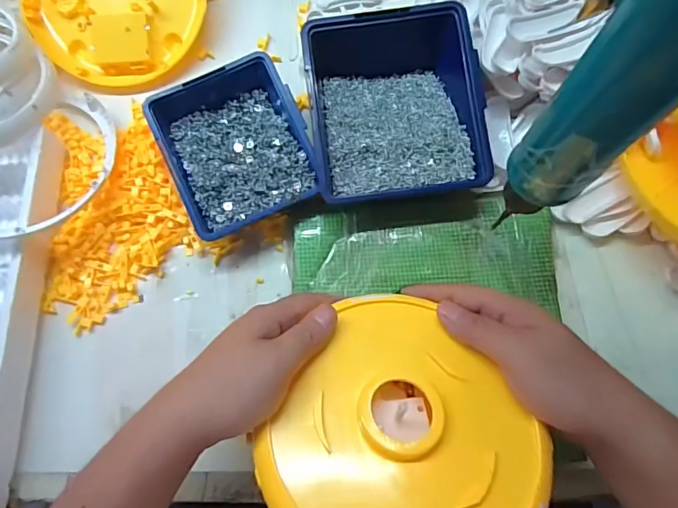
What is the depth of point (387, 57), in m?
0.374
